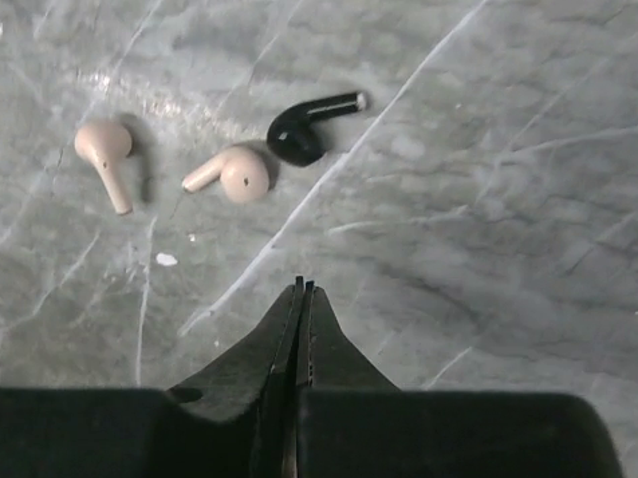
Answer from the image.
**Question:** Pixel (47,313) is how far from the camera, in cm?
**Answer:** That's 22.2 centimeters.

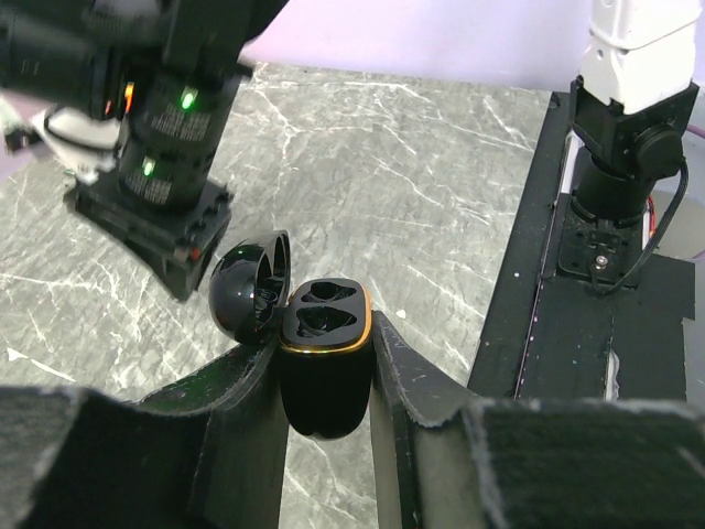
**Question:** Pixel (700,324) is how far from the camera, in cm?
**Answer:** That's 35.6 centimeters.

